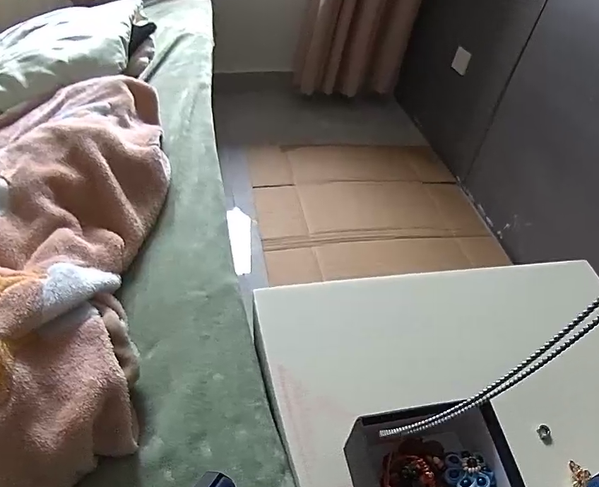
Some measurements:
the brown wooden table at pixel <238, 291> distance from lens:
Brown wooden table not found
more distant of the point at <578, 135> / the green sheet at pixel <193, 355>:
The point at <578, 135>
